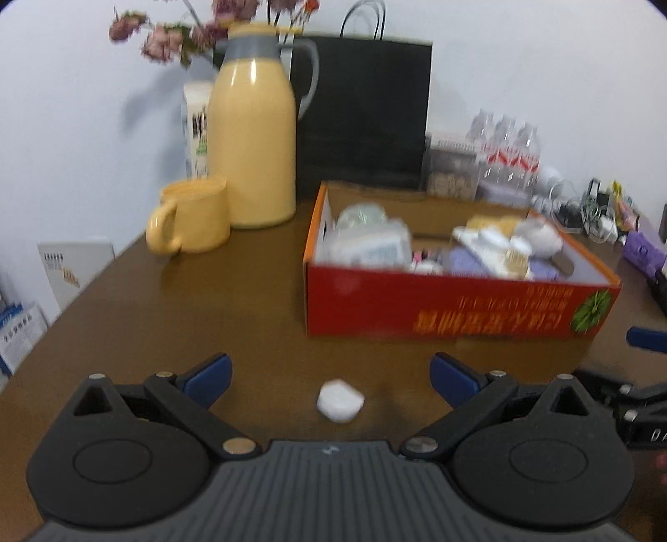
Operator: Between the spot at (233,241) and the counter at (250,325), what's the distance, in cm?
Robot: That's roughly 18.1 centimeters.
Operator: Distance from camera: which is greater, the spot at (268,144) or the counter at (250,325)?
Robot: The spot at (268,144), I'd say.
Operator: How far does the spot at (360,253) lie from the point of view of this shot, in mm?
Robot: The depth is 291 millimeters.
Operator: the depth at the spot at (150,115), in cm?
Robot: About 58.3 centimeters.
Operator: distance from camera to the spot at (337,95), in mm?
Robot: 489 millimeters from the camera.
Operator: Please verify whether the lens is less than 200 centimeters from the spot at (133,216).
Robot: yep
